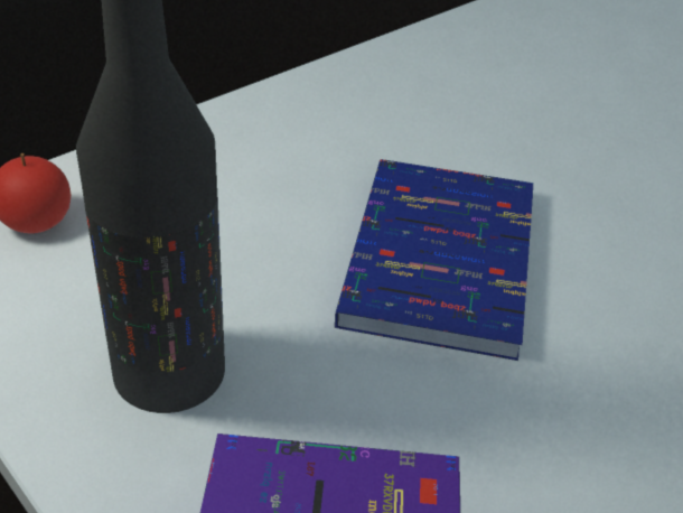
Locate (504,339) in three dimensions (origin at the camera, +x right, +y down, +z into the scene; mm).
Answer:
(114, 58, 655)

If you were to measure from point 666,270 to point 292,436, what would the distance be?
0.339m

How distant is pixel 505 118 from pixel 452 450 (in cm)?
40.7

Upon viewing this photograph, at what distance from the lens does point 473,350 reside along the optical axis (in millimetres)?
668

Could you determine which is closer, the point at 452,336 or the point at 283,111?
the point at 452,336

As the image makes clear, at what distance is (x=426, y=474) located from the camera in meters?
0.499

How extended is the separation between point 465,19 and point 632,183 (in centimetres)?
32.2

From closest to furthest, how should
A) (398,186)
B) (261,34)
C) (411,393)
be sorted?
(411,393)
(398,186)
(261,34)

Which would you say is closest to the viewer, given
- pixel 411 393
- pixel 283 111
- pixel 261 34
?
pixel 411 393

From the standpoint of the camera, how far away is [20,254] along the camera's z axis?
72.1 cm

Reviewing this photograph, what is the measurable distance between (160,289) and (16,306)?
192mm

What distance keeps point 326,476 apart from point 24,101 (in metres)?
0.736

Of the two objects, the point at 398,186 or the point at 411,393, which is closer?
the point at 411,393

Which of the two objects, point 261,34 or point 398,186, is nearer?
point 398,186

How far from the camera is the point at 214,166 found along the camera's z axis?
52.3 cm

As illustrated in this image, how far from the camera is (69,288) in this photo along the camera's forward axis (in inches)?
27.39

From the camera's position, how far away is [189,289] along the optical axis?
55.0 cm

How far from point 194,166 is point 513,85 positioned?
53.1 centimetres

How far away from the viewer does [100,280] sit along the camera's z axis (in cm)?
55.6

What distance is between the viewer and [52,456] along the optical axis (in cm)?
58.2

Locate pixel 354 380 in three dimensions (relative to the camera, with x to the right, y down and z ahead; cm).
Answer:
(0.9, 8.5, 64.2)

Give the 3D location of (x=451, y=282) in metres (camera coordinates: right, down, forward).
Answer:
(0.082, 0.020, 0.697)

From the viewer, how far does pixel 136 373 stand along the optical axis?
1.937ft
